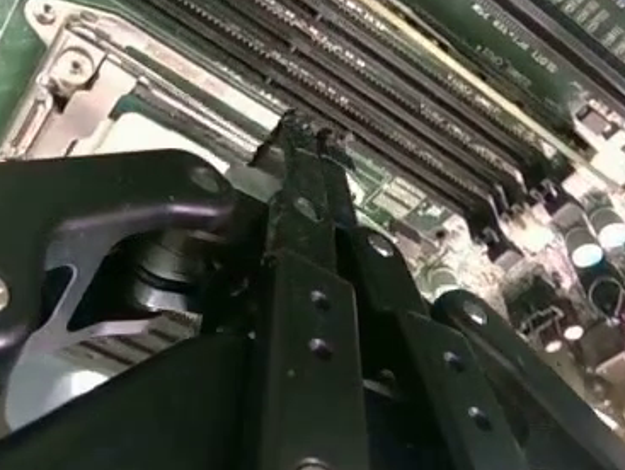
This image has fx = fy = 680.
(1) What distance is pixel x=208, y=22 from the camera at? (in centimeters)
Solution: Its depth is about 15.7 centimeters.
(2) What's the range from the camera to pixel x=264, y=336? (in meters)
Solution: Roughly 0.083 meters from the viewpoint.
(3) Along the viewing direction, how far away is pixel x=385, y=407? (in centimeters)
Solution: 9.1 centimeters, roughly.
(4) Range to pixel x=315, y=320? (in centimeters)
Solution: About 8.8 centimeters.
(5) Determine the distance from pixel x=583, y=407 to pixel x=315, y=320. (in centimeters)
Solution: That's roughly 4.7 centimeters.
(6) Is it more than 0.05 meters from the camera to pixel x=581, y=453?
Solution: Yes
